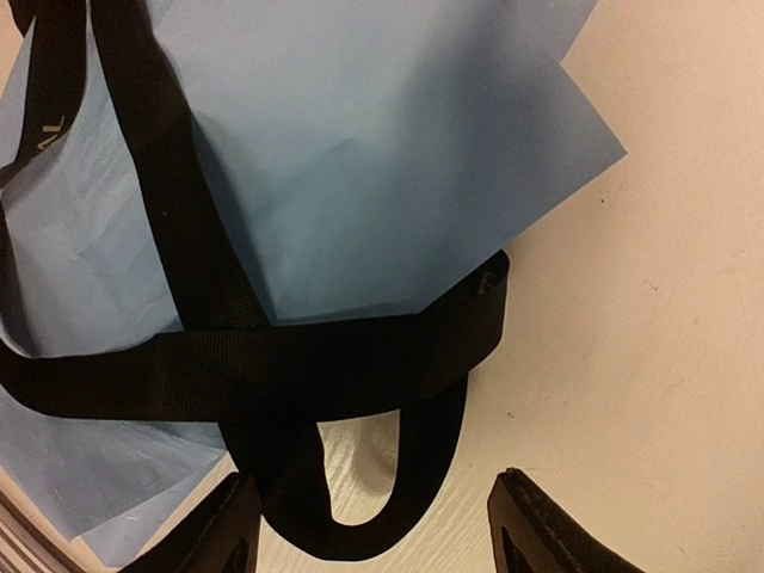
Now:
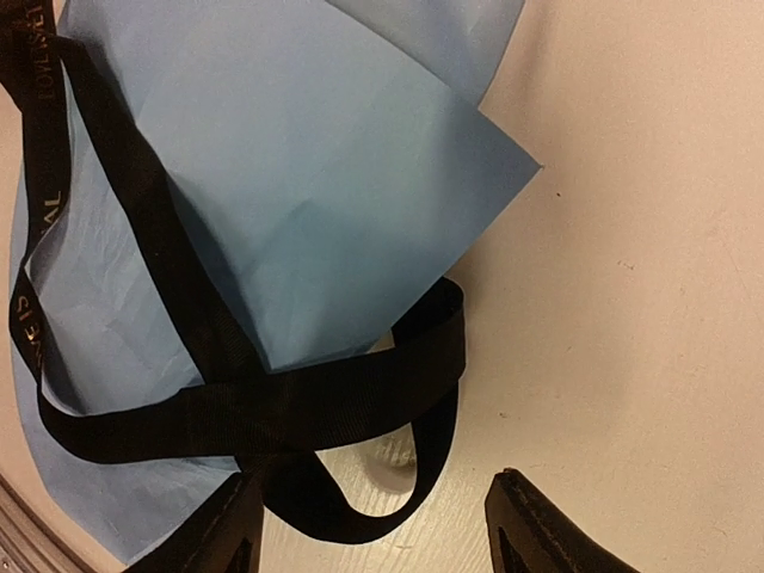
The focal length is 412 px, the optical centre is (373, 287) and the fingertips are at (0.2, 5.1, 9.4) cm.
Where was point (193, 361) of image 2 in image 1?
[176, 306]
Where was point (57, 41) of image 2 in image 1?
out of view
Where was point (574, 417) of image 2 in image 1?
[577, 426]
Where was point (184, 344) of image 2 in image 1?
[169, 285]
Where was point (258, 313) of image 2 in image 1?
[269, 260]
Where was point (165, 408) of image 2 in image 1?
[134, 357]
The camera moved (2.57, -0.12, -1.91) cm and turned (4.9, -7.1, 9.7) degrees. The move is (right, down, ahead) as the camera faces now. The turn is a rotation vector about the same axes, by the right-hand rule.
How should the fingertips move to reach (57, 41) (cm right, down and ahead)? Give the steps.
Same point in image 1: out of view, so can't triangulate
Depth by eye: about 14.0 cm
Right of the camera: about -16.1 cm
Down from the camera: about -12.5 cm
From the fingertips = (right, down, depth) - fingertips = (-16.1, -12.5, 14.0) - (0.2, 5.1, 9.4) = (-16.3, -17.6, 4.6) cm
Between the fingers? no
